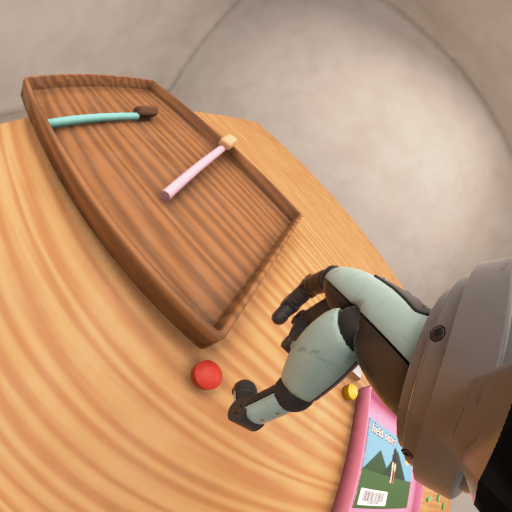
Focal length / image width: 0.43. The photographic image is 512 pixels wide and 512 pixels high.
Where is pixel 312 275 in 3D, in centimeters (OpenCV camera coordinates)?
(3.6, 1.3, 14.0)

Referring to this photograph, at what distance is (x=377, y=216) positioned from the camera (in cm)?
195.5

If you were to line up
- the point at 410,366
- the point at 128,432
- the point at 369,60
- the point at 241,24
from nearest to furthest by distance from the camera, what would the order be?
the point at 410,366
the point at 128,432
the point at 369,60
the point at 241,24

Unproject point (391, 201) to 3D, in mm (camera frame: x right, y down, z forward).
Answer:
(1312, -528, 1831)

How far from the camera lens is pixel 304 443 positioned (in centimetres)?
19.5

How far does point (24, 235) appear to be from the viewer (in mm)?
128

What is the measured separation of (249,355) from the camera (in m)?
0.232

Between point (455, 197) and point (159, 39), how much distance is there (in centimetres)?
328.9

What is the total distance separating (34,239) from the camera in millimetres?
135

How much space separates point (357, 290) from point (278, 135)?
7.341 feet

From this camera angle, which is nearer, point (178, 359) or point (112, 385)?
point (112, 385)

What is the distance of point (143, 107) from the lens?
1.033 feet

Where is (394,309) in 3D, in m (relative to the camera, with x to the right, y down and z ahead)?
(0.043, 0.016, 0.058)

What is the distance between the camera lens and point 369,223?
202.0cm

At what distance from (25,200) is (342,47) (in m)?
2.426

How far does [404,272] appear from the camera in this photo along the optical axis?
207.6cm

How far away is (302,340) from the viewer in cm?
7.8

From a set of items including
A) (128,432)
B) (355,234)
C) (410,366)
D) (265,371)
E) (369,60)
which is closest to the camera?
(410,366)

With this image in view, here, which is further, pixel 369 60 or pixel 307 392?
pixel 369 60

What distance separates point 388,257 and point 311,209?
189.9 cm

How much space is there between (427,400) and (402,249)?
2.471 m

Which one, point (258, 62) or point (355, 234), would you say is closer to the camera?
point (355, 234)

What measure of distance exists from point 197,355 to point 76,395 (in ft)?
0.393
